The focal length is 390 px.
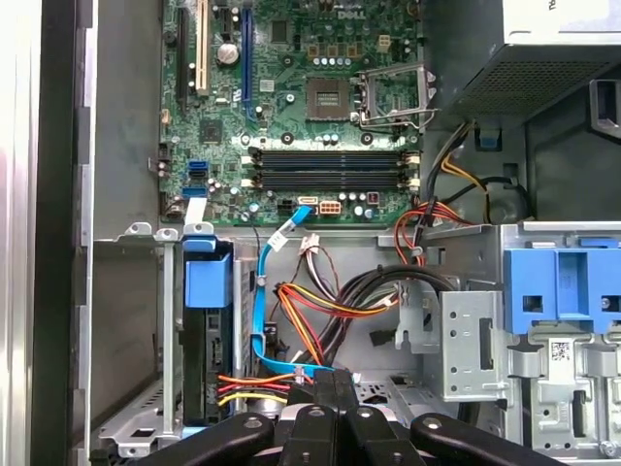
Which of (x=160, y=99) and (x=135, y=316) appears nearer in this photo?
(x=135, y=316)

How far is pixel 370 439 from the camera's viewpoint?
9.6 cm

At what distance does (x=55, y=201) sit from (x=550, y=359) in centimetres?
28.4

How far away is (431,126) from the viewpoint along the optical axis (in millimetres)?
368

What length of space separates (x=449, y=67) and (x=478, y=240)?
6.22 inches

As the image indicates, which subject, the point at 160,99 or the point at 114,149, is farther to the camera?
the point at 160,99

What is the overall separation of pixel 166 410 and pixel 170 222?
19.3cm

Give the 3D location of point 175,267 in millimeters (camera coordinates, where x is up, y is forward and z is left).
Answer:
(-17, 226, 80)

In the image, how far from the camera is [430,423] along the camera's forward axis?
0.345ft

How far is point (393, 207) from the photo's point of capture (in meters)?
0.364

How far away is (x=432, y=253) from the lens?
0.332m

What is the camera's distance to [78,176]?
0.683 ft

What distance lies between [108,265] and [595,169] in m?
0.364

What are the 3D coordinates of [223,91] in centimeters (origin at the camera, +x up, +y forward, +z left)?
(14.0, 36.6, 8.3)

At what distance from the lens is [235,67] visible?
36.7 centimetres

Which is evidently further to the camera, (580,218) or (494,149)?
(494,149)

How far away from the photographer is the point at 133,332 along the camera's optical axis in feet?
1.025

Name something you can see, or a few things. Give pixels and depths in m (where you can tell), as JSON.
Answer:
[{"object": "blue cable", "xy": [259, 301]}, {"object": "disk", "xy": [208, 335], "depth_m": 0.221}]
